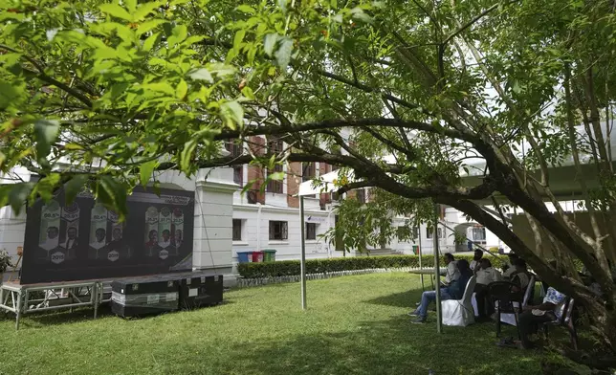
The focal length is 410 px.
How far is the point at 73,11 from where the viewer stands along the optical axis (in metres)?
2.27

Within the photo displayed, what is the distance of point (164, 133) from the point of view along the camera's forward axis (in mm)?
1817

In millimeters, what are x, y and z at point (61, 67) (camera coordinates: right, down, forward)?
(-1443, -703, 2412)

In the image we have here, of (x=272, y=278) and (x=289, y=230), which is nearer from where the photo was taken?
(x=272, y=278)

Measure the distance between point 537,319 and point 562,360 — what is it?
7.86 feet

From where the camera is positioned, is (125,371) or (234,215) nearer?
(125,371)

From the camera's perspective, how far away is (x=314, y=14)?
80.8 inches

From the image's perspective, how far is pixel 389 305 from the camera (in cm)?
1008

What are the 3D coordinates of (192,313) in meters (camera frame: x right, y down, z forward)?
(-2.61, 2.85, 9.33)

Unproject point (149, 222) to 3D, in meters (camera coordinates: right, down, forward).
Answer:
(-4.01, 0.88, 10.42)

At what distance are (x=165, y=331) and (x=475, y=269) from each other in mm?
6830

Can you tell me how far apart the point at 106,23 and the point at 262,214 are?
1994cm

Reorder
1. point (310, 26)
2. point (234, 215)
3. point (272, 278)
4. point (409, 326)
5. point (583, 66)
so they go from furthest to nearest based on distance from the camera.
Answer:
point (234, 215) > point (272, 278) > point (409, 326) > point (583, 66) > point (310, 26)

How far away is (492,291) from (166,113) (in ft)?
20.9

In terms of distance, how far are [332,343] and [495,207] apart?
3.20m

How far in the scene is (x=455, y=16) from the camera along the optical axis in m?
5.02

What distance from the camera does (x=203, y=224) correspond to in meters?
13.0

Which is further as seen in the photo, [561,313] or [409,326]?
[409,326]

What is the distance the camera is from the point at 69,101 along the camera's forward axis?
3.24 metres

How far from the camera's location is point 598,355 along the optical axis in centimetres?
517

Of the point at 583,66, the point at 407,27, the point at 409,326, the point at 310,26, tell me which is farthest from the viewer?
the point at 409,326

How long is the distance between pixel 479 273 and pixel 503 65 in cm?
640

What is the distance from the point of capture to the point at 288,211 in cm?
2295
